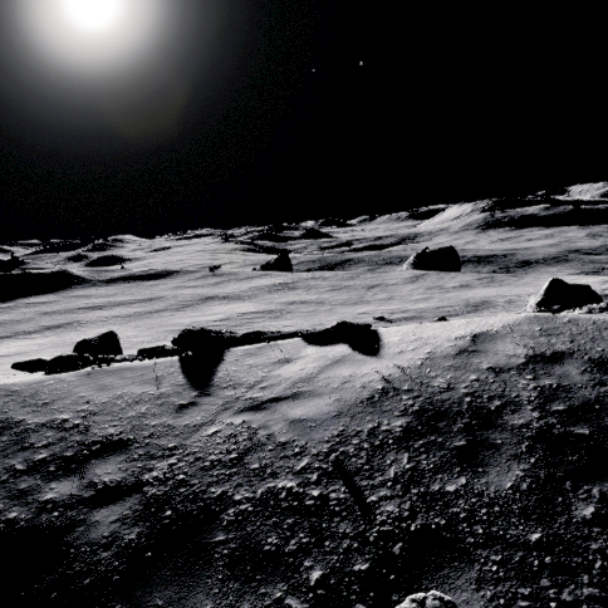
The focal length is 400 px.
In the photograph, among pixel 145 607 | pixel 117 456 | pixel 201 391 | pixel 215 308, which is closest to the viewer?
pixel 145 607

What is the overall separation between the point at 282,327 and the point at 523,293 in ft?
116

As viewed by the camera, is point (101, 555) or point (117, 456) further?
point (117, 456)

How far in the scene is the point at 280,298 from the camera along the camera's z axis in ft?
240

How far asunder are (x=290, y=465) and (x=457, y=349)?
340cm

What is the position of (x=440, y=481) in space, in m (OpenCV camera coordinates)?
(1.31, 1.74, 3.95)

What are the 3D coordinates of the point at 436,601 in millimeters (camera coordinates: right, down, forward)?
(907, 2050, 2748)

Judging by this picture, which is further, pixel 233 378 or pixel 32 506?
pixel 233 378

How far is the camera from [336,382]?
6.17 m

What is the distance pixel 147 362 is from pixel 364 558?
619cm

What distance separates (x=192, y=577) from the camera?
10.6 feet

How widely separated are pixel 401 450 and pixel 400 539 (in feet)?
3.73

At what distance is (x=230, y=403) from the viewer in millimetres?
6277

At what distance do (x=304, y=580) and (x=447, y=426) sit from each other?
2.42 m

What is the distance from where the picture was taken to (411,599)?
275cm

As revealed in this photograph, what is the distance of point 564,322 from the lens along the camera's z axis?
686 centimetres

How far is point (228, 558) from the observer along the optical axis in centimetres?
338

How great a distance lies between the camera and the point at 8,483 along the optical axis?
15.0 feet

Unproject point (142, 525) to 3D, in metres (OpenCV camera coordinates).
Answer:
(-1.63, 2.25, 3.82)

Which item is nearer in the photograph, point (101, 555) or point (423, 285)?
point (101, 555)

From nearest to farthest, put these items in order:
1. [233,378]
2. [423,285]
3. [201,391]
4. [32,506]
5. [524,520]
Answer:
[524,520]
[32,506]
[201,391]
[233,378]
[423,285]

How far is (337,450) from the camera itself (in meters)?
4.55

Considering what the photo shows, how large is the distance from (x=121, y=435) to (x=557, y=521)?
5.15m
